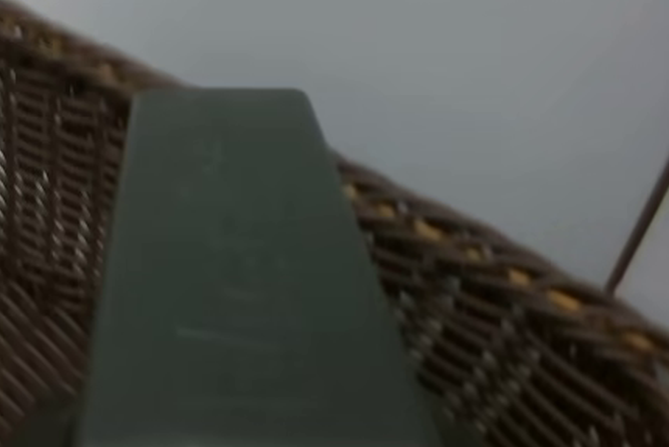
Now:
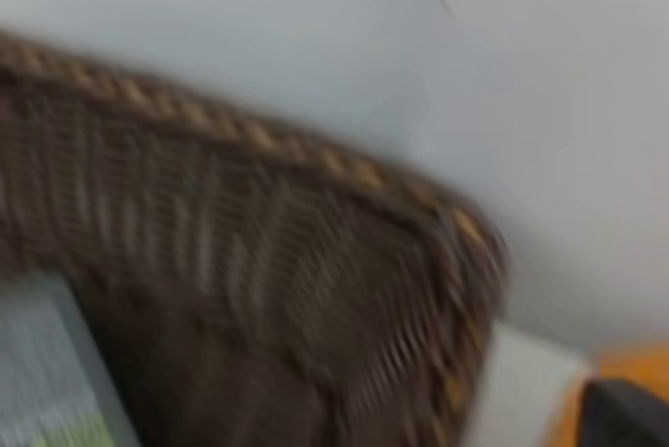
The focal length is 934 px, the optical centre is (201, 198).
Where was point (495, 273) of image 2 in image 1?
out of view
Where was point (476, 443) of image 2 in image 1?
out of view
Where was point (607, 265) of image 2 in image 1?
out of view
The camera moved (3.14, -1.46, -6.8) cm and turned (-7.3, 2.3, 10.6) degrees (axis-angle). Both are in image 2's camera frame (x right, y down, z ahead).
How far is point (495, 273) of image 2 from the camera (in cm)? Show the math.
Same point in image 1: out of view, so can't triangulate
Depth ~ 30.6 cm
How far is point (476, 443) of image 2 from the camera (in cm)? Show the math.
Same point in image 1: out of view, so can't triangulate
Depth ~ 35.9 cm
